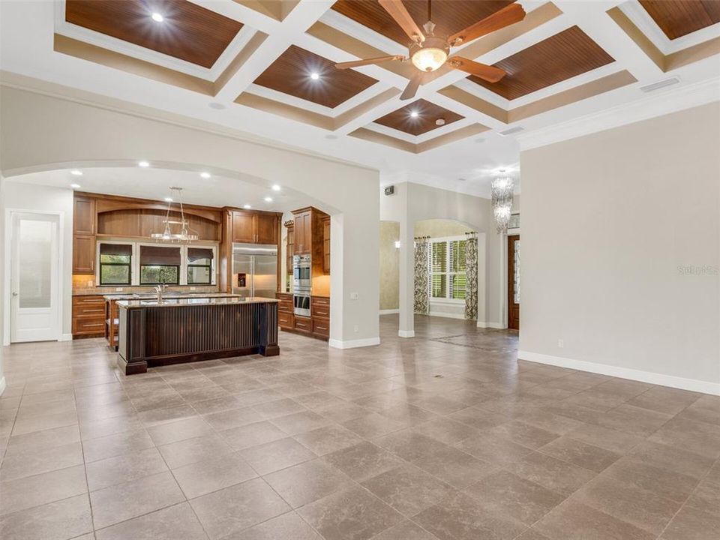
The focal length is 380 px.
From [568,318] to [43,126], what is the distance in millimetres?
7213

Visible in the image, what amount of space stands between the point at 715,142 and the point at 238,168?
6.10 meters

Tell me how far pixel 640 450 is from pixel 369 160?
5824 mm

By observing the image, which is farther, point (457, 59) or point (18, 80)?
point (18, 80)

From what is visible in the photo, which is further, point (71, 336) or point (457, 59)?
point (71, 336)

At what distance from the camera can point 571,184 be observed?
18.8 feet

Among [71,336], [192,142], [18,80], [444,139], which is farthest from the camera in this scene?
[71,336]

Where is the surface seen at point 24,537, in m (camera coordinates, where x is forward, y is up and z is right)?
(2.01, -1.40, -1.76)

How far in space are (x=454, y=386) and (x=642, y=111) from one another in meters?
4.32

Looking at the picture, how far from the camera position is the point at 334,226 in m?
7.34

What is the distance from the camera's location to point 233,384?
4.85m

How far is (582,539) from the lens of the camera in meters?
2.02

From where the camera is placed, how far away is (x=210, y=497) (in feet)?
7.80

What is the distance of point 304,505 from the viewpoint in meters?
2.30

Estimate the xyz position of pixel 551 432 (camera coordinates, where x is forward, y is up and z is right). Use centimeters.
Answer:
(339, -143, 169)

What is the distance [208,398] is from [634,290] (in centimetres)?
550

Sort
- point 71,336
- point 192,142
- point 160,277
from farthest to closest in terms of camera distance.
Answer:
point 160,277 → point 71,336 → point 192,142

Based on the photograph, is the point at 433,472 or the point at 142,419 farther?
the point at 142,419

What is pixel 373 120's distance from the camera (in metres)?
5.58

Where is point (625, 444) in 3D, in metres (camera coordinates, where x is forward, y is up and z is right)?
(3.16, -1.43, 2.18)

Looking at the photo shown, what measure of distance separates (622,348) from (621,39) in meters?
3.75

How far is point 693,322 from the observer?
459cm

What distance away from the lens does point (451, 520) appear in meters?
2.18
